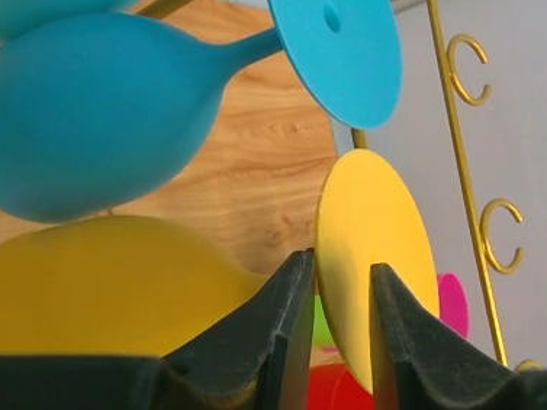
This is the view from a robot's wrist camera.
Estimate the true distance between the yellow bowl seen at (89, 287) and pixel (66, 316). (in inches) About 0.5 in
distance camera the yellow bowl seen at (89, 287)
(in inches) About 8.5 in
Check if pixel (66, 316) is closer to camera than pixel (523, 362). Yes
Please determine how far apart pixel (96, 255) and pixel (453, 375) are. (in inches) About 7.0 in
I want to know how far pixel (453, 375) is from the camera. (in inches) About 2.8 in
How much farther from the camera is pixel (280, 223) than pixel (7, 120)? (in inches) About 17.5 in
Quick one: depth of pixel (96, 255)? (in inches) About 8.9 in
